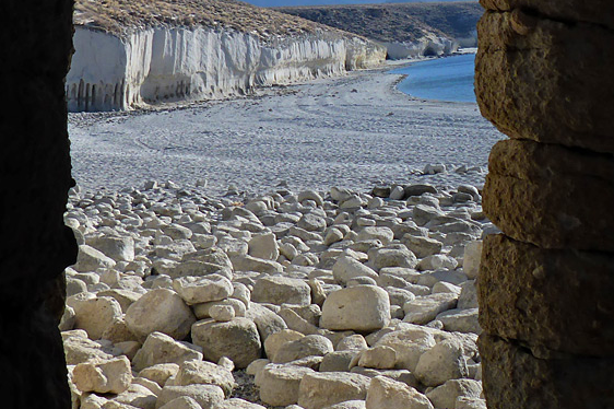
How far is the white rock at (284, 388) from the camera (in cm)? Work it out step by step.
Edge pixels: (258, 373), (315, 373)
Actual span ~ 35.5 cm
Span in the image = 315 - 258 = 57 px
Focal length ~ 1100 px
Depth = focal length * actual span / span in the image = 1100 * 35.5 / 57 = 685.1 cm
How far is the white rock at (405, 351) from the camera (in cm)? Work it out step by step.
Edge pixels: (373, 345), (434, 345)
Actual span ~ 39.7 cm
Span in the image = 434 - 373 = 61 px
Depth = focal length * actual span / span in the image = 1100 * 39.7 / 61 = 715.9 cm
